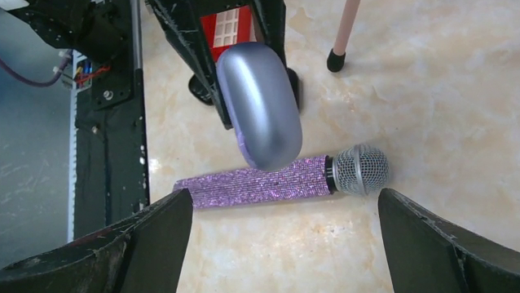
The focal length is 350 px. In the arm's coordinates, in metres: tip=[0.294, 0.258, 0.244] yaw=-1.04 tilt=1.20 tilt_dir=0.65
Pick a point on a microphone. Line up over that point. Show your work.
Microphone: pixel (353, 174)
Where the gripper would land: (352, 235)
Error right in the picture ≈ 0.010 m
Error up in the picture ≈ 0.052 m
Picture right, in the arm's axes = (cos(yaw), sin(yaw)) = (cos(-1.04), sin(-1.04)) = (0.506, -0.862)
Picture up, in the arm's axes = (-sin(yaw), cos(yaw)) = (0.862, 0.506)
Move = error right · picture right + error up · picture up = 0.010 · (0.506, -0.862) + 0.052 · (0.862, 0.506) = (0.050, 0.018) m
New position = tip + move = (0.294, 0.258) + (0.050, 0.018) = (0.344, 0.276) m
Distance to move = √(0.050² + 0.018²) = 0.053 m
Lined up already (within 0.02 m)? 0.053 ≥ 0.02, so no
